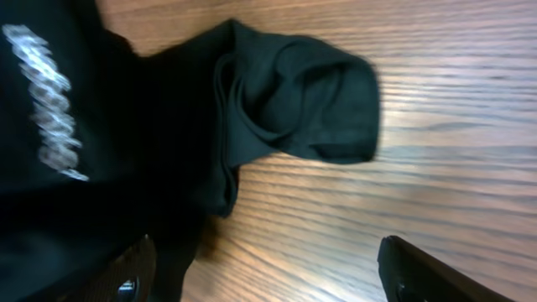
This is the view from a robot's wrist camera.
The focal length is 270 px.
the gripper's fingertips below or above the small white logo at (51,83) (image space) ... below
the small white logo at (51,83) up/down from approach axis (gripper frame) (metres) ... 0.05 up
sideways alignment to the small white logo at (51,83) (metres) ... 0.10 left
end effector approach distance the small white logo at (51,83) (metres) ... 0.06
